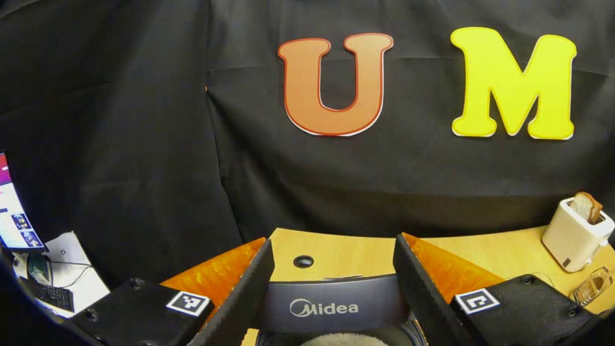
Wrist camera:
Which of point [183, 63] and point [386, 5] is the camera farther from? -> point [183, 63]
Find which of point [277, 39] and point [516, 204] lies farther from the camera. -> point [277, 39]
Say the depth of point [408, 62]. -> about 474 mm
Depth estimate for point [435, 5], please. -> about 370 mm
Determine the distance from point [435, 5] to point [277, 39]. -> about 448 mm
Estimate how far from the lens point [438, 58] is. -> about 432 mm
